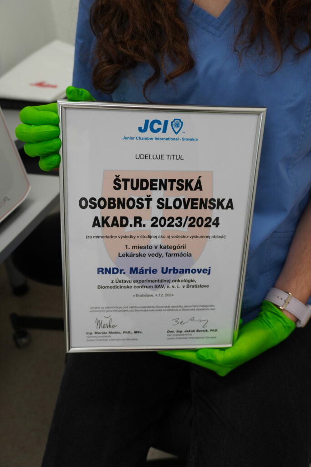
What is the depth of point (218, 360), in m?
0.62
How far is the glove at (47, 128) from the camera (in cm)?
57.4
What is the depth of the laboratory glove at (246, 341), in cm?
66.6
